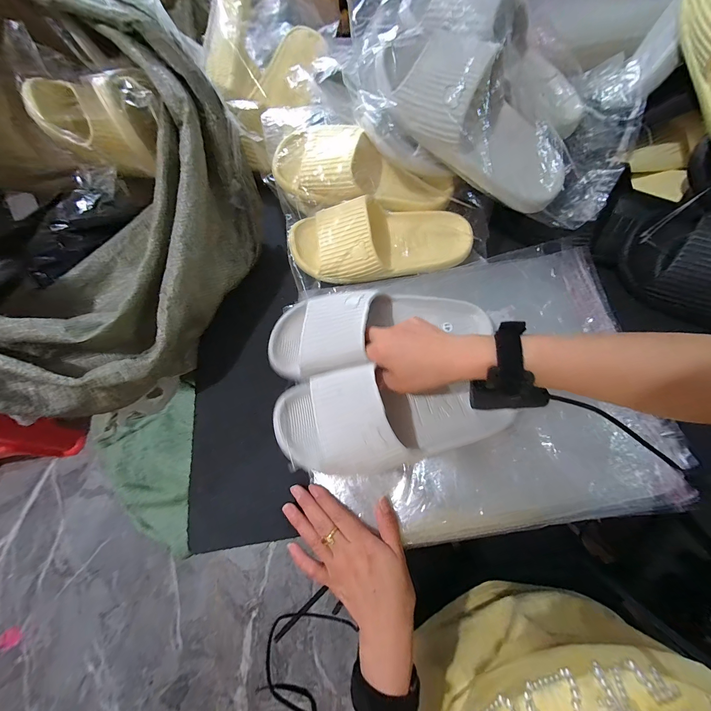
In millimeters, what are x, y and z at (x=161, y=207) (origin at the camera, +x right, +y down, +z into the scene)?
(-217, -165, 338)

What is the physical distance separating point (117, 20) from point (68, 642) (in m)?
1.514

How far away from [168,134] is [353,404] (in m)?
0.377

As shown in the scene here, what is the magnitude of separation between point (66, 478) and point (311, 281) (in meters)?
1.336

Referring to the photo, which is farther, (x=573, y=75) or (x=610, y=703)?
(x=573, y=75)

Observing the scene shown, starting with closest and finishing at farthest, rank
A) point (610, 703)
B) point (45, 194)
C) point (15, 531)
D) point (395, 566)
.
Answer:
point (610, 703) < point (395, 566) < point (45, 194) < point (15, 531)

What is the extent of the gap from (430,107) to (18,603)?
1.705 metres

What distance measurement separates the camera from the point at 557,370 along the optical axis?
26.5cm

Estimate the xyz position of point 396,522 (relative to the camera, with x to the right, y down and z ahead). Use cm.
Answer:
(4.2, 17.5, 31.7)

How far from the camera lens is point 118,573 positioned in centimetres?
99.4

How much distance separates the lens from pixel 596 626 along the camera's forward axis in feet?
1.100

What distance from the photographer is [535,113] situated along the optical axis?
1.235 ft

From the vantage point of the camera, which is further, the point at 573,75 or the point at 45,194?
the point at 45,194

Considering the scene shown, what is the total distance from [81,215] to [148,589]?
3.872 ft

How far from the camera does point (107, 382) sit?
1.012 feet

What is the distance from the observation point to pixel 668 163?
1.439 feet

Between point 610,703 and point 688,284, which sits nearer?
point 610,703

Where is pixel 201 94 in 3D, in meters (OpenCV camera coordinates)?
(-0.192, -0.326, 0.378)

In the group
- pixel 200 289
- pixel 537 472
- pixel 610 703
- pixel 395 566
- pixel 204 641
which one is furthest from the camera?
pixel 204 641

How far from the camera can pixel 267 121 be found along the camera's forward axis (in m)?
0.428

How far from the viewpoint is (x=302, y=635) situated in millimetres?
931

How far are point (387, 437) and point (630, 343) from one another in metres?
0.205

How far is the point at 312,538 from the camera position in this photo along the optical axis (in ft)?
1.019
